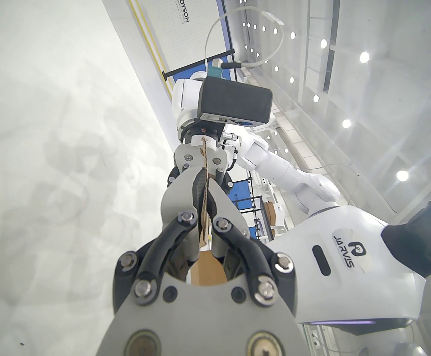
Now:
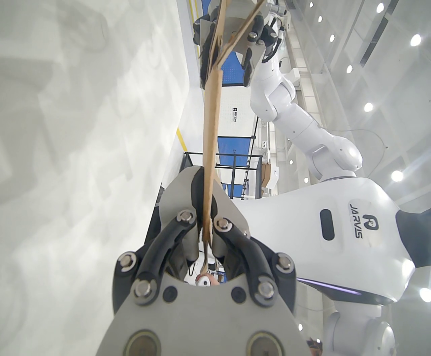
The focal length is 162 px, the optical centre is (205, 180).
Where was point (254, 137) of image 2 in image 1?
[250, 178]
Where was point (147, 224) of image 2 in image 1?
hidden
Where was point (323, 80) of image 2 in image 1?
[297, 114]
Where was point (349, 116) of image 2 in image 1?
[332, 136]
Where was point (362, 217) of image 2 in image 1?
[348, 245]
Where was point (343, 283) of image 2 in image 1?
[355, 315]
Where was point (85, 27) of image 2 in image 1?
[91, 167]
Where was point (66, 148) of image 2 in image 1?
[87, 254]
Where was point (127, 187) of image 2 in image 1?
hidden
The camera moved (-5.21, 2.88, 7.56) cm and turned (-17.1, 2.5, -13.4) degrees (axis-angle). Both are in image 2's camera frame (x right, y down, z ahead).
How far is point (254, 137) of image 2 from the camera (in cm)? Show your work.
In image 1: (250, 178)
Lens distortion: small
With the camera's turn undone = (250, 178) rotated by (17.1, -2.5, 13.4) degrees = (249, 139)
Disparity in x = 249 - 254 = -5 px, too small to triangulate
Estimated depth ≈ 375.1 cm
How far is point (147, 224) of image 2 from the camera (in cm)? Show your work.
In image 1: hidden, so can't triangulate
Estimated depth ≈ 36.6 cm
